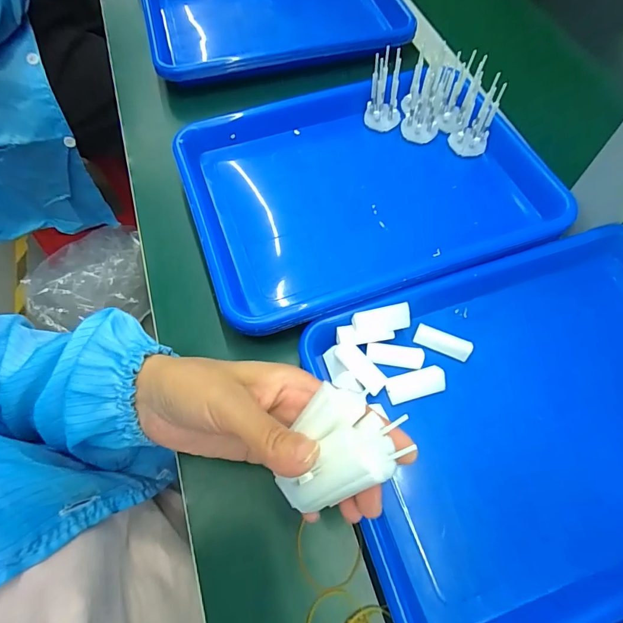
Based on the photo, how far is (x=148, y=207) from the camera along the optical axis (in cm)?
87.1

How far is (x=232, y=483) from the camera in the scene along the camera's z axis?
0.299 m

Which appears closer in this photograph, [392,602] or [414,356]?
[392,602]

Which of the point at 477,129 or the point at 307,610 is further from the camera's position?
the point at 477,129

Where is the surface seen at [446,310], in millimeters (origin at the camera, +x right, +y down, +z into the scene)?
(120, -1, 364)

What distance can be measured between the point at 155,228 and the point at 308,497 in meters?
0.814

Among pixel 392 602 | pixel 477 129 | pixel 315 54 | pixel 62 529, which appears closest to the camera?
pixel 62 529

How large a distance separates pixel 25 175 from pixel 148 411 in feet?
2.967

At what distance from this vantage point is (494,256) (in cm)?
35.4

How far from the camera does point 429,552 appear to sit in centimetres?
28.1

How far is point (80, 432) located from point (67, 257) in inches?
37.99

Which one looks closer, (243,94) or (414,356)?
(414,356)

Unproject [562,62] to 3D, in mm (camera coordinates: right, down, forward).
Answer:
(736, -731, 1203)

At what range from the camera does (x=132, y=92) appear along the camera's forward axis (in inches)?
28.39

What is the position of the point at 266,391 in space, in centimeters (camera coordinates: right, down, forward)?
(-2.5, 4.5, 23.1)

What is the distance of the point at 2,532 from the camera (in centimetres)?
19.3

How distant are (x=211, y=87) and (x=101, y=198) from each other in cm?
59.6

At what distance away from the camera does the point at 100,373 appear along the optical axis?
248 mm

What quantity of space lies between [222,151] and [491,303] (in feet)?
1.040

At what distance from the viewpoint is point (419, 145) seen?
0.448 m

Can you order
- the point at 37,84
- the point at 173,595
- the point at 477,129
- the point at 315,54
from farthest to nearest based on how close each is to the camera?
the point at 37,84 → the point at 315,54 → the point at 477,129 → the point at 173,595

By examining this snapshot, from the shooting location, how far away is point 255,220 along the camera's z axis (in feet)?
1.304

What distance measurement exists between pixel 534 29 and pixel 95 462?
1477 mm
